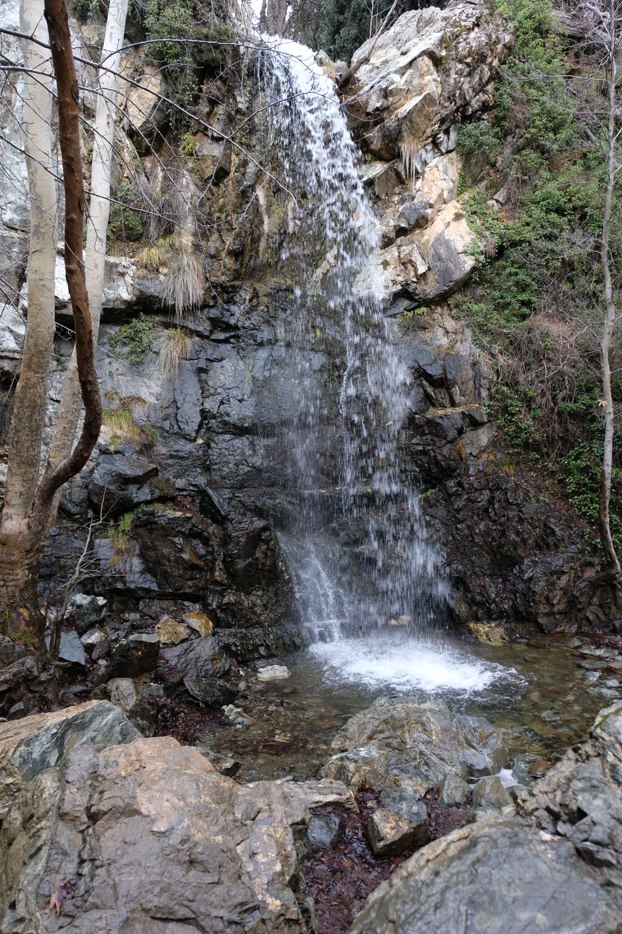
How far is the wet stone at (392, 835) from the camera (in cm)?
277.5
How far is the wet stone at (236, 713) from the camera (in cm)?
470.7
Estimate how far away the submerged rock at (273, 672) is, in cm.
570.7
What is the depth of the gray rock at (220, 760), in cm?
361.1
